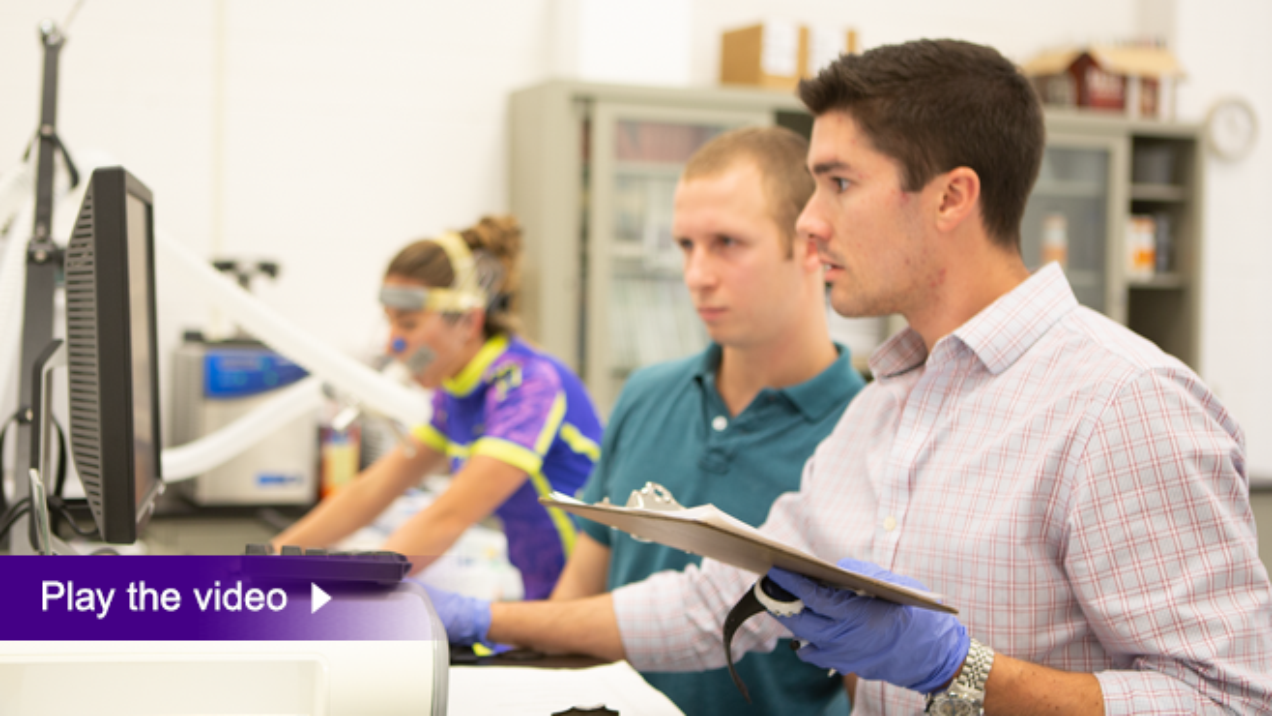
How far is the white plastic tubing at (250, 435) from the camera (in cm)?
239.5
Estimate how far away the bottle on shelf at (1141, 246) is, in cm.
449.6
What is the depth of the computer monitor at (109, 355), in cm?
104.1
